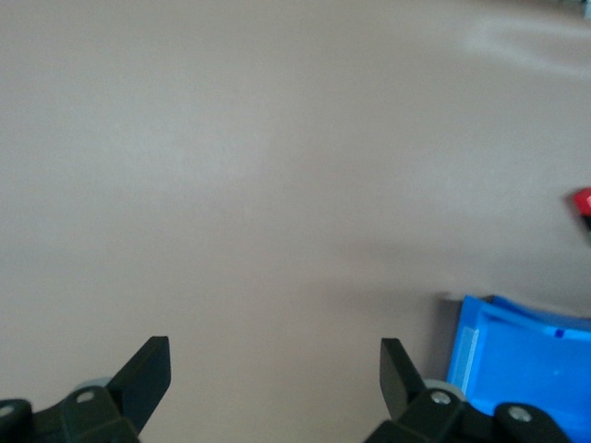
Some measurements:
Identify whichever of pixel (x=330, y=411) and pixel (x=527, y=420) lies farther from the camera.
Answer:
Pixel (x=330, y=411).
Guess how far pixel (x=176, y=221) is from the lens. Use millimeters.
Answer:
590mm.
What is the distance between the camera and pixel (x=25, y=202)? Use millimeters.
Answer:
586mm.
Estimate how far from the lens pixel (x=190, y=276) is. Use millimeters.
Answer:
596mm.
